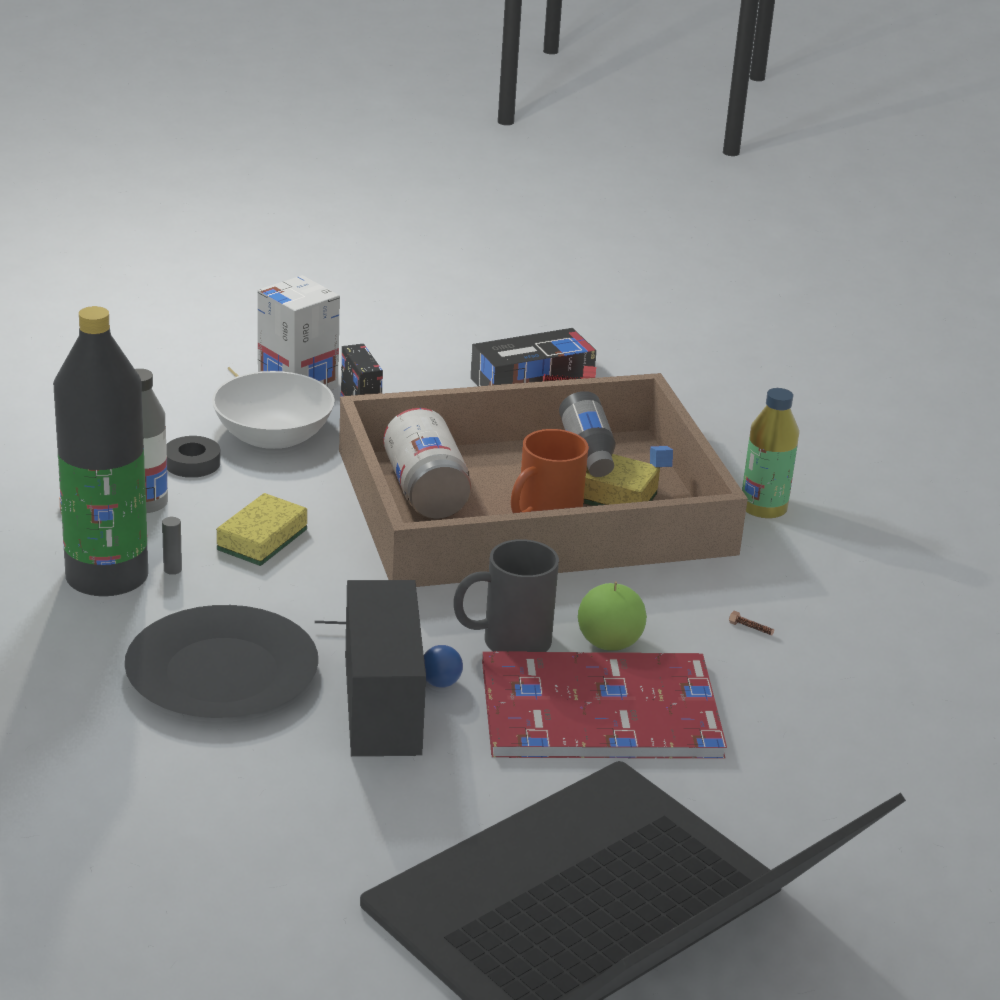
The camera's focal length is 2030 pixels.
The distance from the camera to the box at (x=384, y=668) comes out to 6.3 feet.
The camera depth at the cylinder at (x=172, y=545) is 7.1 feet.
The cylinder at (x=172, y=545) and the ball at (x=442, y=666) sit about 1.1 feet from each other.
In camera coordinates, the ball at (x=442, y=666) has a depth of 6.6 feet.
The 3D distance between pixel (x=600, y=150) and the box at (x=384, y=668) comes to 5.3 feet.
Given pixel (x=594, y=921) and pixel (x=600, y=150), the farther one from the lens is pixel (x=600, y=150).
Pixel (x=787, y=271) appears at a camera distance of 9.7 feet.
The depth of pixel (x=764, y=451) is 7.6 feet.
